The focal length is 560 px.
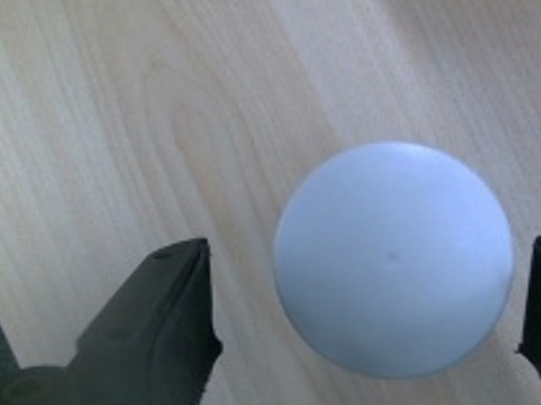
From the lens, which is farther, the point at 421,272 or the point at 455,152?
the point at 455,152

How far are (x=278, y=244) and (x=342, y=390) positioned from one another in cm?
7.0

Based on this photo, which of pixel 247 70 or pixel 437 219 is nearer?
pixel 437 219

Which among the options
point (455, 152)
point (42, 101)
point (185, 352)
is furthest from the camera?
point (42, 101)

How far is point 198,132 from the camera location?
156 millimetres

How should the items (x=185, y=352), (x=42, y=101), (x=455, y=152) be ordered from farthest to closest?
(x=42, y=101)
(x=455, y=152)
(x=185, y=352)

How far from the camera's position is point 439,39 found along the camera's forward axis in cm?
14.5

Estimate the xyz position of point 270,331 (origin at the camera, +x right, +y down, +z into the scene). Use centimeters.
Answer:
(0.0, 3.6, 15.1)

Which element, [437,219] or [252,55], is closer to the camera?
[437,219]

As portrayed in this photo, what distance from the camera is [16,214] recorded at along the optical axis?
16.4 centimetres

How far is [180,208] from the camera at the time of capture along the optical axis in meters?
0.16

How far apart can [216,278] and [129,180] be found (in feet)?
0.12

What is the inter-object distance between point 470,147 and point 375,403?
7.3 cm

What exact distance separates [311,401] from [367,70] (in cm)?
9.0

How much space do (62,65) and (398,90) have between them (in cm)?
9.3

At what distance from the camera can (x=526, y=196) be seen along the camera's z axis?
0.14 meters

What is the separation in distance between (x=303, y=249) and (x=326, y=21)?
0.259 feet

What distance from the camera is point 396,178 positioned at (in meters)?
0.09

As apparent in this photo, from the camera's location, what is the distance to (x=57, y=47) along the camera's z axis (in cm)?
16.4

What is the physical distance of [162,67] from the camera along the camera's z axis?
0.16 metres

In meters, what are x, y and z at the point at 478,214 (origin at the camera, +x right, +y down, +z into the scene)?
(0.035, 0.002, 0.090)

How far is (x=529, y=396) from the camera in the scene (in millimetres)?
139

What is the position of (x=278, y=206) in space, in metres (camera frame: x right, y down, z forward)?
(0.002, 0.001, 0.152)
